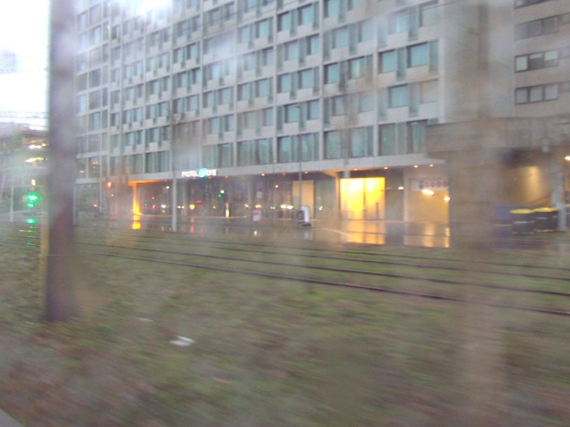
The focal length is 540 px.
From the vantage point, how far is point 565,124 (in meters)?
30.4

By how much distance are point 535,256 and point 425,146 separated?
22391mm

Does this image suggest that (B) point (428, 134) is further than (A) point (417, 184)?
No

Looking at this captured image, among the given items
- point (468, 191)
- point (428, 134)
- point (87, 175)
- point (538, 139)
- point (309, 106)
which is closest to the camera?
point (538, 139)

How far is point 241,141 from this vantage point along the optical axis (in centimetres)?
5326

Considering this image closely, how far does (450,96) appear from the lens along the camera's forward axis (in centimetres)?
3785

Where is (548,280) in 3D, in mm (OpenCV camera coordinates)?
(4543, 1117, 9050)

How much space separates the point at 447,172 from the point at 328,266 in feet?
101

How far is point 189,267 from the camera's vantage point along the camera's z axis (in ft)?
38.0

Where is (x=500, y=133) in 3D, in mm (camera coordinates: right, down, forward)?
(13067, -4671, 31542)

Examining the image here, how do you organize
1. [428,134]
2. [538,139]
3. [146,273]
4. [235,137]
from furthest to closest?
[235,137], [428,134], [538,139], [146,273]

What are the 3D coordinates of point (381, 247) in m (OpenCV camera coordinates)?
(3.16, 1.07, 17.41)

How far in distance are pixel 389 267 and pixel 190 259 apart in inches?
184

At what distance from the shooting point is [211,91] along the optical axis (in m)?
56.6

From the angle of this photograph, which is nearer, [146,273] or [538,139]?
[146,273]

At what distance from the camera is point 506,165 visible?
42481 mm

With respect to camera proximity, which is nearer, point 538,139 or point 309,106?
point 538,139

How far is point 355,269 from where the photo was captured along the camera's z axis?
10736 millimetres

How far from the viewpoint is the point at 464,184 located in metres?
38.9

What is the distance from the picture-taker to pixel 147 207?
2750 inches

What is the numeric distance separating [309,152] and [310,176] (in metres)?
3.20

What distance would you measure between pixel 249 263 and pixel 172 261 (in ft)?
5.85

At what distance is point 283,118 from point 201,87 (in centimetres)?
1312
